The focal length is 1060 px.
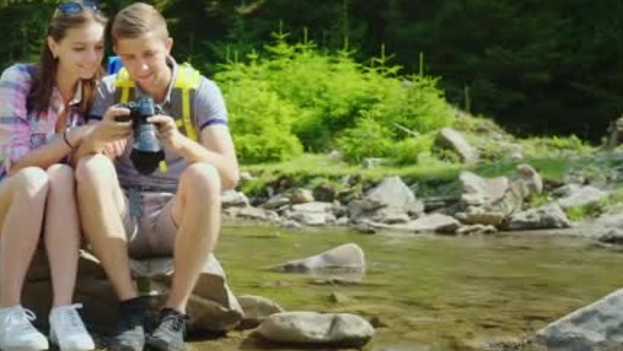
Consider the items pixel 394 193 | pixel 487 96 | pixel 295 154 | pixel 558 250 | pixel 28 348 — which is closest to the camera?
pixel 28 348

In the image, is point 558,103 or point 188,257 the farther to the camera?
point 558,103

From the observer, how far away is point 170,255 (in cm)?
377

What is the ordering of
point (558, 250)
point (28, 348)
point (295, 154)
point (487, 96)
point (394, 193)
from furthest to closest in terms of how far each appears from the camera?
point (487, 96) > point (295, 154) > point (394, 193) > point (558, 250) > point (28, 348)

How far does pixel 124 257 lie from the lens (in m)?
3.49

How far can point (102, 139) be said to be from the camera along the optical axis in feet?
10.9

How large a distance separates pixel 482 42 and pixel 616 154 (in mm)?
7141

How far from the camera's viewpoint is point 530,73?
1698cm

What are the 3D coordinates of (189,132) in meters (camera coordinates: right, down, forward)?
(-0.42, -0.15, 3.66)

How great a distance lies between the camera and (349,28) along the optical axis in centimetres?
1873

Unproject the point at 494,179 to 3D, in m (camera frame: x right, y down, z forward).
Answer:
(1.59, 0.03, 9.32)

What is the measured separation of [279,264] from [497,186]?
3633 mm

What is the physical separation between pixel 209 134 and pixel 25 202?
0.66m

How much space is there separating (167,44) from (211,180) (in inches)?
20.2

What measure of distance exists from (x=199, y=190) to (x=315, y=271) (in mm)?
2314

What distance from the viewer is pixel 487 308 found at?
14.8ft

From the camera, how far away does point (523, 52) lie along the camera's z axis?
54.6 feet

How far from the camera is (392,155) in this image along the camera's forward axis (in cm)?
1122

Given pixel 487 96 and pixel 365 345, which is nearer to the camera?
pixel 365 345

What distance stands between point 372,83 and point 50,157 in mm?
9844

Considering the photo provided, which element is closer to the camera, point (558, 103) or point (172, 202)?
point (172, 202)

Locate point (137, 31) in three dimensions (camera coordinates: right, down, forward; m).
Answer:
(-0.56, -0.47, 3.40)

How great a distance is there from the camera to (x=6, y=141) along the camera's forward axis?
3.41m
